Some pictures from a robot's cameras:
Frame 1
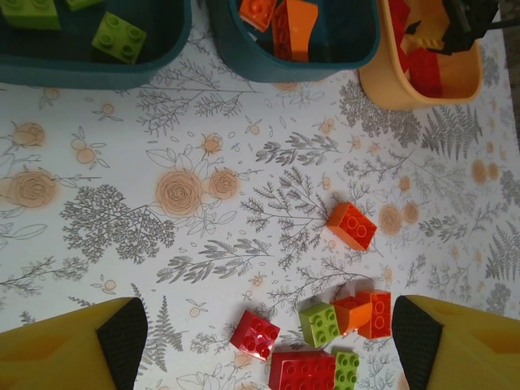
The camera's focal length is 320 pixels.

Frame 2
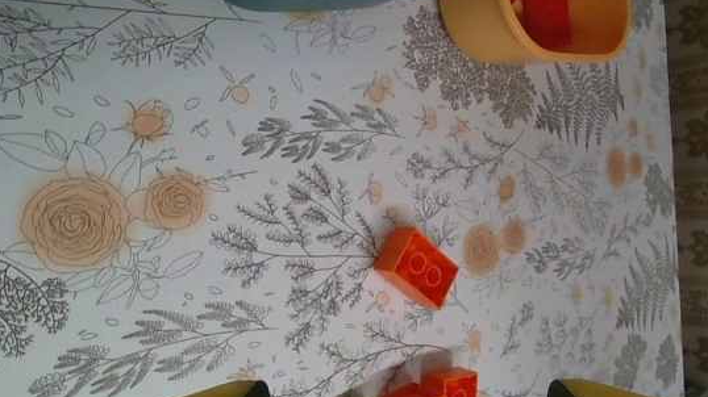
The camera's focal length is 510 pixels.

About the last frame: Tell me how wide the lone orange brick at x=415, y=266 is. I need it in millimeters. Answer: 34 mm.
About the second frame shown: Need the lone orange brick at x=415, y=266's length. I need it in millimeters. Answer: 53 mm.
